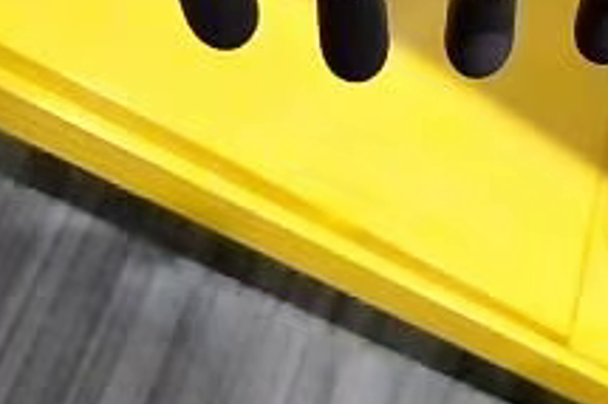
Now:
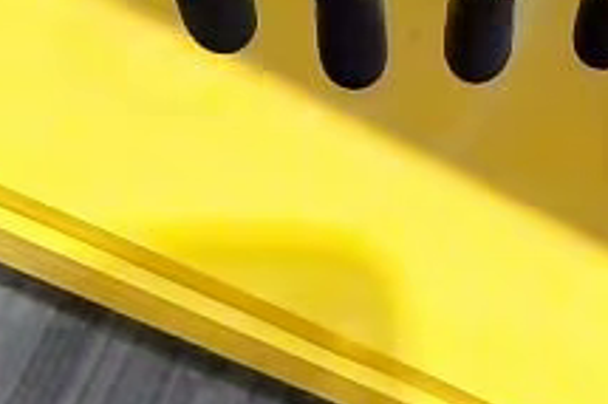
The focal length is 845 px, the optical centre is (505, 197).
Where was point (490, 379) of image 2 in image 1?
[462, 259]
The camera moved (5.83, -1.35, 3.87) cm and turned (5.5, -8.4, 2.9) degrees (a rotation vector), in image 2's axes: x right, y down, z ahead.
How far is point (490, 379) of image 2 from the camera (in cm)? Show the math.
Same point in image 1: (462, 259)
Lens distortion: small
Corrected for the turn = (462, 259) rotated by (-5.5, 8.4, -2.9) degrees = (592, 341)
Parallax in x = 592 - 490 = 102 px
Pixels from centre = 592 - 505 = 87 px
Depth = (focal length × move right - pixels from centre × move ahead) / parallax = (845 × 5.83 - 87 × 3.87) / 102 = (4926.35 - 336.69) / 102 = 4589.66 / 102 = 45.0 cm
